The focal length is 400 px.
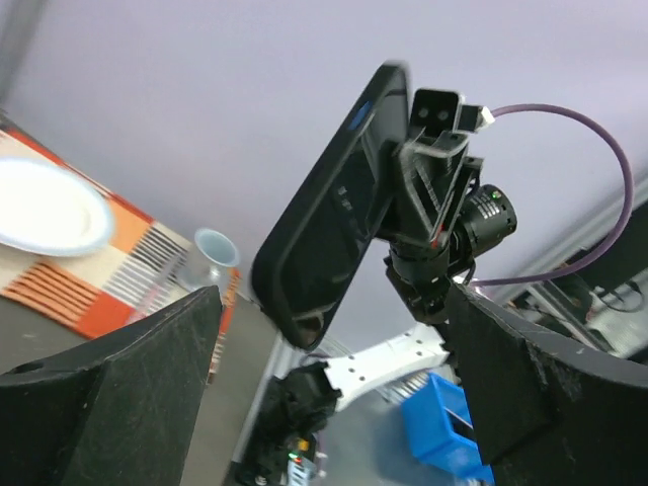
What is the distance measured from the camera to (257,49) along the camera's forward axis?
0.678 meters

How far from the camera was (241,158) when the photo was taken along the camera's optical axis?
0.762 m

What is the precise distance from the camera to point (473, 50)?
0.649m

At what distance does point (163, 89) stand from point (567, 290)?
996 mm

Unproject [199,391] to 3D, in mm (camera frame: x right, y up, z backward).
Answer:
(-42, -48, -128)

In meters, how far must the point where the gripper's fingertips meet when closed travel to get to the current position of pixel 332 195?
0.047

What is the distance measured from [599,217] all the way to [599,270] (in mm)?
204

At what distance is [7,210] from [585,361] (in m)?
0.711

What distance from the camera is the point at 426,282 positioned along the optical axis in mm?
384

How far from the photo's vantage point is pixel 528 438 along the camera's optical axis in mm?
86

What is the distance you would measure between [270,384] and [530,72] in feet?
2.268

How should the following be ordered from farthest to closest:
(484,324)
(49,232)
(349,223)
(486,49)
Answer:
(486,49) → (49,232) → (349,223) → (484,324)

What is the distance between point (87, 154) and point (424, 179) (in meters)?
0.766

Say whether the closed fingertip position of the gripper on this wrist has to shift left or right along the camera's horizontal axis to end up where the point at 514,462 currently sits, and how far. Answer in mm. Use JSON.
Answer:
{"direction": "right", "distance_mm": 43}

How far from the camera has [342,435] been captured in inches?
29.94

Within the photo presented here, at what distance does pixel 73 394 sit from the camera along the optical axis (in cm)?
6.7

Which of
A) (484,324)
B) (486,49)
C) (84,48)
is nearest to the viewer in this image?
(484,324)

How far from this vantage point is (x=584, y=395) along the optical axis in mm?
67

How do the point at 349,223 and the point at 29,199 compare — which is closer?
the point at 349,223

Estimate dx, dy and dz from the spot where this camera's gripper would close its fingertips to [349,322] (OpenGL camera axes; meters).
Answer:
(0.047, -0.165, -0.777)

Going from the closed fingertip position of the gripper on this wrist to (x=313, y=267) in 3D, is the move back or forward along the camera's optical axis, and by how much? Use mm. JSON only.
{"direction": "forward", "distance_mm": 24}

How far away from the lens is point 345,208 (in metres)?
0.189

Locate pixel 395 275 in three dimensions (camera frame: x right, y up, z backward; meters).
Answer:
(0.072, -0.035, -0.432)

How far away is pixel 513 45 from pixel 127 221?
73.9 centimetres

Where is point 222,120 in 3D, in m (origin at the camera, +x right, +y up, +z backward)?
(-0.199, 0.228, -0.735)

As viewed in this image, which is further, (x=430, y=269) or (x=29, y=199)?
(x=29, y=199)

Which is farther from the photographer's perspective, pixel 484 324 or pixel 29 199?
pixel 29 199
